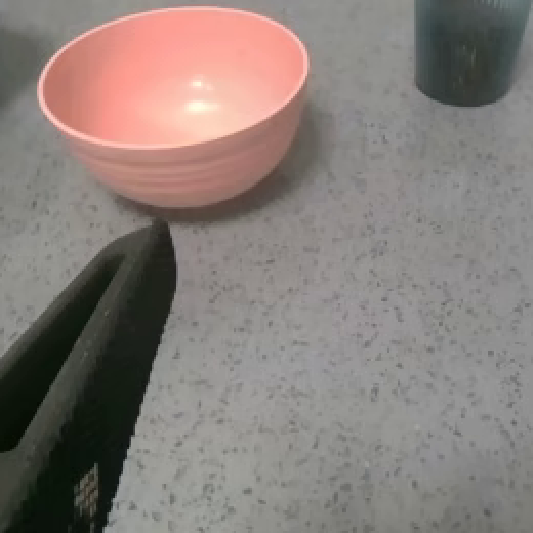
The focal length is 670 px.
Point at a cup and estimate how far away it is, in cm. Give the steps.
Pixel: (454, 31)
Endpoints: (417, 8), (529, 8)
Span in the image = 529 - 417 = 112 px
Actual span ≈ 7.2 cm
Depth = focal length · actual span / span in the image = 670 · 7.2 / 112 = 43.1 cm
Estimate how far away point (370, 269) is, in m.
0.362
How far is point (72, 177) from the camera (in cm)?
41.7
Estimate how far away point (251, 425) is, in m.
0.297
